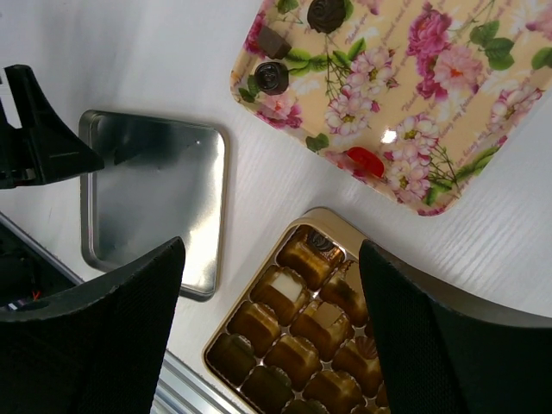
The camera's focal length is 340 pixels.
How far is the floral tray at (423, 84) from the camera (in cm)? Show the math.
Real size ≈ 21.0 cm
Edges: (246, 107), (531, 107)
Size in the image = 531 - 246 = 285 px
Depth = focal length × real size / size in the image = 340 × 21.0 / 285 = 25.1 cm
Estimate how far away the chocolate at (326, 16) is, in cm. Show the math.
Real size ≈ 3.0 cm
Edges: (307, 16), (345, 16)
Size in the image = 345 - 307 = 38 px
Depth = focal length × real size / size in the image = 340 × 3.0 / 38 = 26.8 cm
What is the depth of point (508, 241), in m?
0.26
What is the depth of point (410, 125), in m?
0.26
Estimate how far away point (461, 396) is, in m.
0.07
